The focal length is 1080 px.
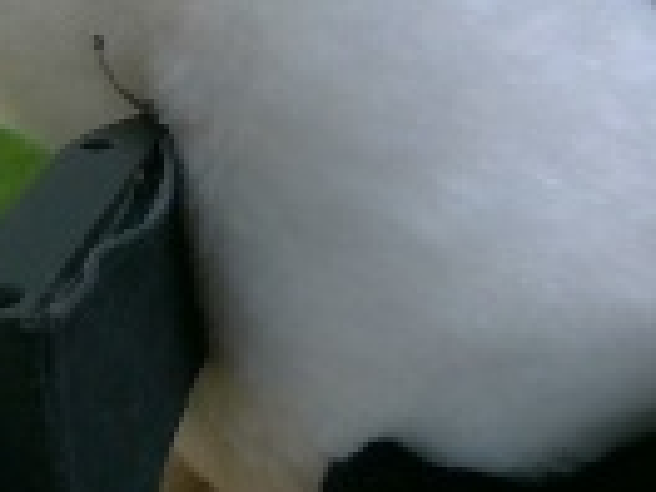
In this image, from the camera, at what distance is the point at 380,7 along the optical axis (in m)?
0.071

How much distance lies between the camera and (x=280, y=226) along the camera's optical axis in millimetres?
81

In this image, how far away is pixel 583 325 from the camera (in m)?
0.075

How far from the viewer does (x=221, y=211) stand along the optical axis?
8.5 centimetres

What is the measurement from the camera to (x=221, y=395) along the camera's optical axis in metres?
0.093

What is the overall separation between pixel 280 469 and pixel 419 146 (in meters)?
0.032

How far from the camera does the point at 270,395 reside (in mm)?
87

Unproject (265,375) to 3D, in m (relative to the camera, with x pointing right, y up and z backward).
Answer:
(-0.005, -0.010, -0.087)

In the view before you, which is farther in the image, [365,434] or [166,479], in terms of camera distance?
[166,479]

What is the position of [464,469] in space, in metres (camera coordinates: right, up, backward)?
(0.010, -0.016, -0.080)

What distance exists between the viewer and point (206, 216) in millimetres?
86

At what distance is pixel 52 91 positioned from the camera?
0.330ft

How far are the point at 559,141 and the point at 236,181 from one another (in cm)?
2.5

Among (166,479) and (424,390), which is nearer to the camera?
(424,390)

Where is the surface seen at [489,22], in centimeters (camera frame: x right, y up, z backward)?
(1.1, 1.5, -7.0)

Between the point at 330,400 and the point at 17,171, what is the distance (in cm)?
4.7

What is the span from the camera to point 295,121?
77 mm

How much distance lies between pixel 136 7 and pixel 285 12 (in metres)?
0.017

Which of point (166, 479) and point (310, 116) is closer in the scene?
point (310, 116)
